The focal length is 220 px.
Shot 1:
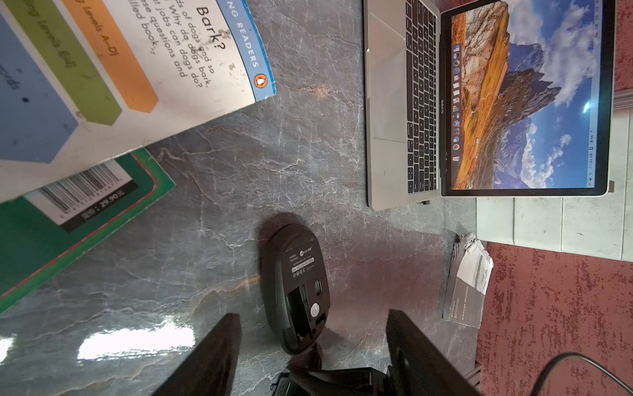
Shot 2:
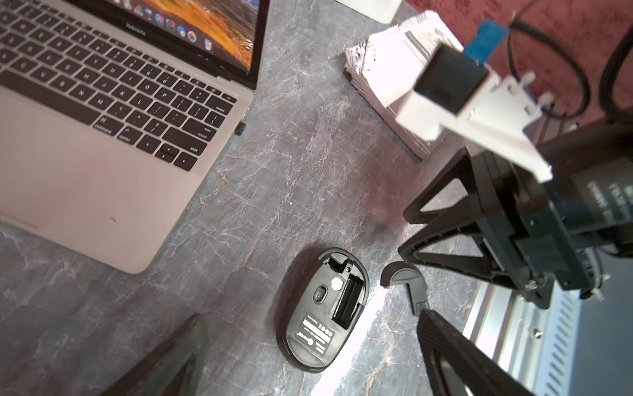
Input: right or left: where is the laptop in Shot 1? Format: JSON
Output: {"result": "right"}
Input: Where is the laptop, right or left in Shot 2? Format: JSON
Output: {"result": "left"}
